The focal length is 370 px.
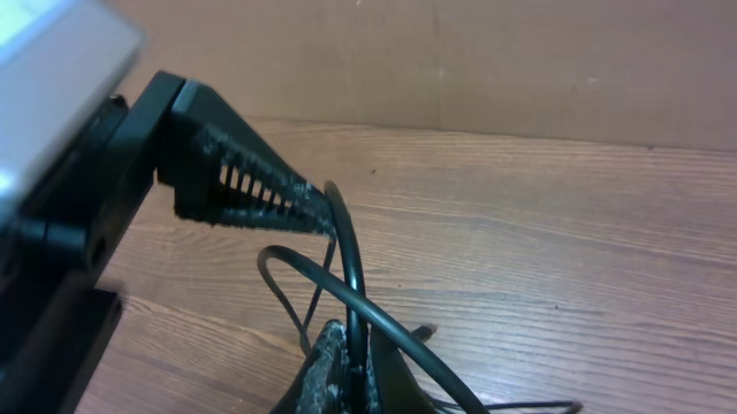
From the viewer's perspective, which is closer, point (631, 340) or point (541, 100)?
point (631, 340)

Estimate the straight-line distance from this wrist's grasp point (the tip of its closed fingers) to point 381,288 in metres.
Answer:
0.415

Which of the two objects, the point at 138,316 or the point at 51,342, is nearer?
the point at 51,342

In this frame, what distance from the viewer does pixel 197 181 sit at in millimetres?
146

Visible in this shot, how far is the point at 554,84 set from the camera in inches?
19.35

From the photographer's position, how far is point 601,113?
507 mm

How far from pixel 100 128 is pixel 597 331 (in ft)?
1.615

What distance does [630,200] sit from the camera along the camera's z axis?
49.3cm

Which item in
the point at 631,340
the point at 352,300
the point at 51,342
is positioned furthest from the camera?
the point at 631,340

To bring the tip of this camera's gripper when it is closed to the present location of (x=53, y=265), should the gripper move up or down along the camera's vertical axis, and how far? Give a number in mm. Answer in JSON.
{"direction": "up", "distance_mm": 19}

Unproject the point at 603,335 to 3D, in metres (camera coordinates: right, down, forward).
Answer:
(0.270, 0.147, 0.418)

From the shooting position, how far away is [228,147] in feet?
0.443

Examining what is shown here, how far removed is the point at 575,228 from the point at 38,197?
0.535 meters

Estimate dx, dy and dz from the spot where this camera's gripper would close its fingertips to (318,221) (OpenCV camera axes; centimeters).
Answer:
(-1.9, -2.8, 6.3)

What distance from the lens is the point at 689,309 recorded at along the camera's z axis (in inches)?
16.26

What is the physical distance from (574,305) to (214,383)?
460 millimetres

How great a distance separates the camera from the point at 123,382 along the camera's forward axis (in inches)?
20.00

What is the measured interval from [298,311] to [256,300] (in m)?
0.069

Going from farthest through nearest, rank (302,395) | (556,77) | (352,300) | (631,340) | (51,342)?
(556,77), (631,340), (51,342), (352,300), (302,395)

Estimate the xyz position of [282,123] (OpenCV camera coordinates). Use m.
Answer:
(-0.158, -0.157, 0.715)

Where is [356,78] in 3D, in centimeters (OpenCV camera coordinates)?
(-1.3, -19.8, 58.5)

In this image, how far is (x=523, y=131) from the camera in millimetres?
575

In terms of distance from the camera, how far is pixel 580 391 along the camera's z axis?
0.395 metres

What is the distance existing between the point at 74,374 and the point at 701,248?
1.946 ft

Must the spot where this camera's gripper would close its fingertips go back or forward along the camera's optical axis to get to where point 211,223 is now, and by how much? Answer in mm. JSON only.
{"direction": "forward", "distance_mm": 73}

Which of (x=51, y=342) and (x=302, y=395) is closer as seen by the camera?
(x=302, y=395)

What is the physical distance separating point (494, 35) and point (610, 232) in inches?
11.50
